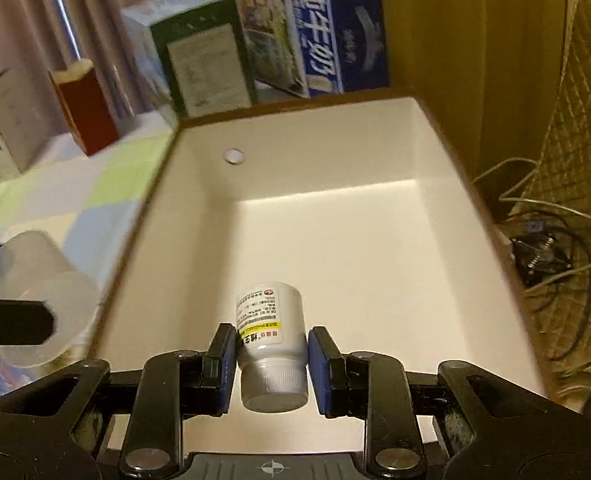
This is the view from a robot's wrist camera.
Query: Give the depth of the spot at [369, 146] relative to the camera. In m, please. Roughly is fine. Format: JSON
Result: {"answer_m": 0.44}
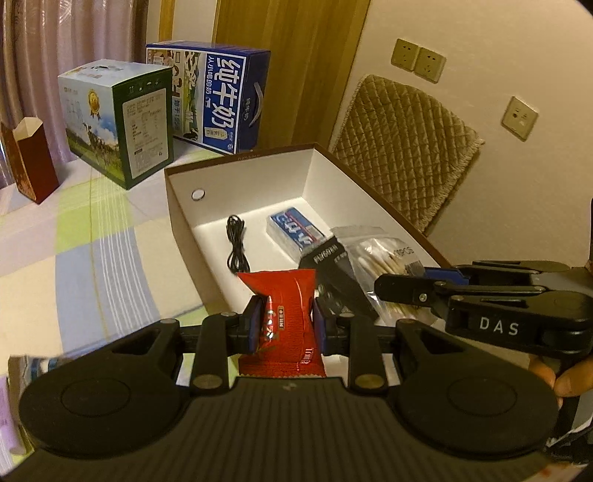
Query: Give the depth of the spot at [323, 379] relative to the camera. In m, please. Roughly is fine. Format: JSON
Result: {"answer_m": 0.06}
